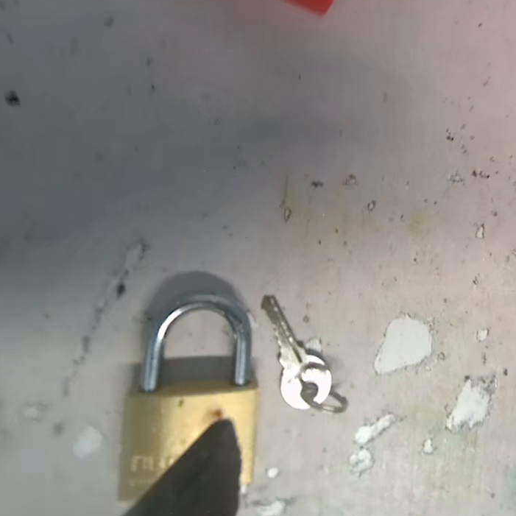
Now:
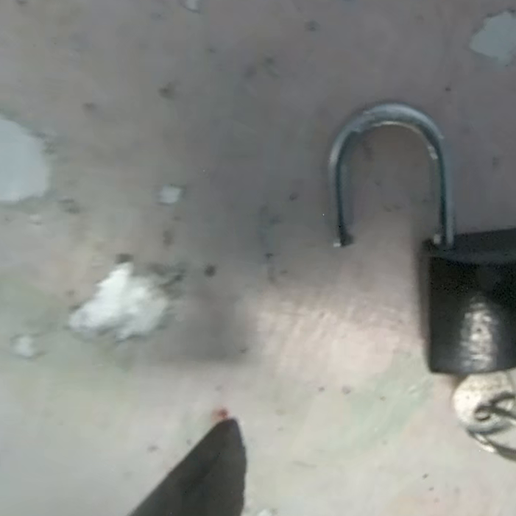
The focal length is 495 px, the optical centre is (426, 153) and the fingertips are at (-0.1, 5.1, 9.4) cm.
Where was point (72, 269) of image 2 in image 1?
[445, 392]
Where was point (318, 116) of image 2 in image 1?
out of view
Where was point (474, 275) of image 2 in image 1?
out of view
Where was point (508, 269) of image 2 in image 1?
out of view
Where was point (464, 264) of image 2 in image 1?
out of view
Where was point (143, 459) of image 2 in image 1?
[489, 504]
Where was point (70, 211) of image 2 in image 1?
[441, 359]
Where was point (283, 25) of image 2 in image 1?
out of view
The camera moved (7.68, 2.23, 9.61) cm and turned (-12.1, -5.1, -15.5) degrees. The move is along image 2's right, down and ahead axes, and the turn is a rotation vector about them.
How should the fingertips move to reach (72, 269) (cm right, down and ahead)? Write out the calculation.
In image 1: (445, 392)
Lens distortion: small
With the camera's turn undone = (445, 392) rotated by (12.1, 5.1, 15.5) degrees = (439, 277)
Disparity in x = 439 - 72 = 367 px
Pixels from centre = 439 - 426 = 13 px
Depth = (focal length · move right - pixels from centre · move ahead) / disparity = (495 · 7.68 - 13 · 9.61) / 367 = (3801.6 - 124.93) / 367 = 3676.67 / 367 = 10.0 cm
Right of the camera ≈ -7.1 cm
Down from the camera ≈ 2.1 cm
Offset = (right, down, depth) - fingertips = (-7.1, 2.1, 10.0) - (-0.1, 5.1, 9.4) = (-7.0, -3.0, 0.6) cm
Between the fingers? no
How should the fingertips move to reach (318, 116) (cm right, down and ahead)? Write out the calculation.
In image 1: out of view, so can't triangulate
Estimated depth ≈ 10.2 cm
Right of the camera = (x - centre x) · depth / focal length = (318 - 426) · 10.2 / 495 = -2.2 cm
Down from the camera = (y - centre y) · depth / focal length = (116 - 153) · 10.2 / 495 = -0.8 cm
Offset = (right, down, depth) - fingertips = (-2.2, -0.8, 10.2) - (-0.1, 5.1, 9.4) = (-2.1, -5.9, 0.8) cm
Between the fingers? no
